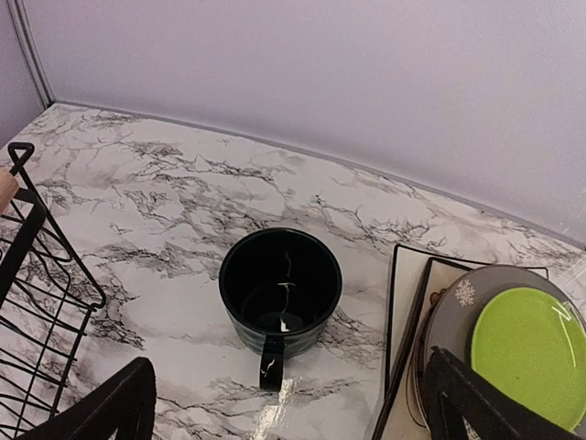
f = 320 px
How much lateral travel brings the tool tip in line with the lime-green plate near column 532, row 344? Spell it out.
Twenty-three centimetres to the right.
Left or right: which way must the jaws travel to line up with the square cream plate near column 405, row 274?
Right.
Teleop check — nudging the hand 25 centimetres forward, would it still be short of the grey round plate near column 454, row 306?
No.
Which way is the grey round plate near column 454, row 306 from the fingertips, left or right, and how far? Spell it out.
Fifteen centimetres to the right.
